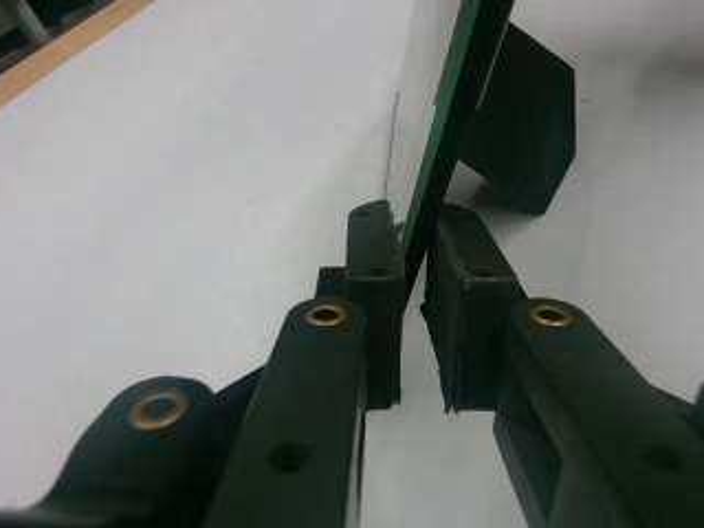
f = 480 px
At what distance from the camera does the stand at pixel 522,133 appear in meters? 0.209 m.
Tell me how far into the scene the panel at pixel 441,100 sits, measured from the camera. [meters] 0.086 m.
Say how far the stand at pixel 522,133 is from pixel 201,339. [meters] 0.165 m.
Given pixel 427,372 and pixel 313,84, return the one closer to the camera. Pixel 427,372.
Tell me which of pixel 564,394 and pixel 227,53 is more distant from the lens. Pixel 227,53.
